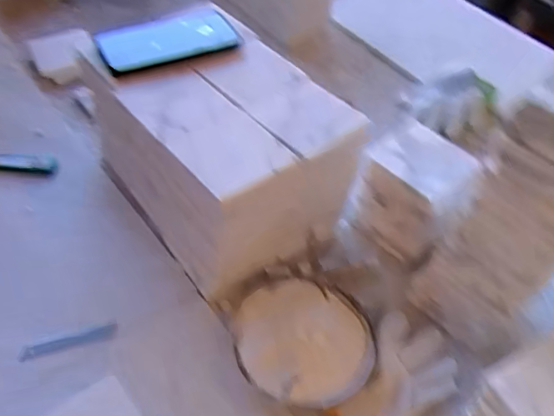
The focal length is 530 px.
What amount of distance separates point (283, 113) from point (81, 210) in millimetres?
311

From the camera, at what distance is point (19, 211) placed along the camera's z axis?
68.6cm

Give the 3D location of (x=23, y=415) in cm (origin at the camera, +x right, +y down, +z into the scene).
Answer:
(-25.7, 21.1, 53.0)

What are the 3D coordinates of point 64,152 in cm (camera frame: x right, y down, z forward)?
(-31.1, -8.1, 76.5)

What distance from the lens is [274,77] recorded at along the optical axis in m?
0.630

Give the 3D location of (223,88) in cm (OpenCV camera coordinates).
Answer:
(-6.3, -14.0, 62.0)

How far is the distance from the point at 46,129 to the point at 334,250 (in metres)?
0.467

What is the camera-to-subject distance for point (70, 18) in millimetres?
1056

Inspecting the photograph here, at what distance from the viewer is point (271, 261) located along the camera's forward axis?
652 mm

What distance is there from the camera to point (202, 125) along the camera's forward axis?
0.571m

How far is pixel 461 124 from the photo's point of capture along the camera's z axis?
0.844 meters

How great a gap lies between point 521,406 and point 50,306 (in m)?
0.506

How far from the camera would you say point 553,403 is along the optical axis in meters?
0.480

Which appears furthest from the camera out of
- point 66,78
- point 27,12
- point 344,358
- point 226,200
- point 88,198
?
point 27,12

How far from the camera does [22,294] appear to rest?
617 millimetres

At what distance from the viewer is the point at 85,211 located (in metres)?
0.704

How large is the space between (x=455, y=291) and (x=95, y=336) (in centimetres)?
41.2

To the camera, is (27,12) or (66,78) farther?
(27,12)

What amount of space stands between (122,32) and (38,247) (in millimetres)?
290

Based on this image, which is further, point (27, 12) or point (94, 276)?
point (27, 12)

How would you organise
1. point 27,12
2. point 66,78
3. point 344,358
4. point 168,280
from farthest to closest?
point 27,12 → point 66,78 → point 168,280 → point 344,358

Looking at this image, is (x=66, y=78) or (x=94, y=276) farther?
(x=66, y=78)

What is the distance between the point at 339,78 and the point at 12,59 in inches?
22.26
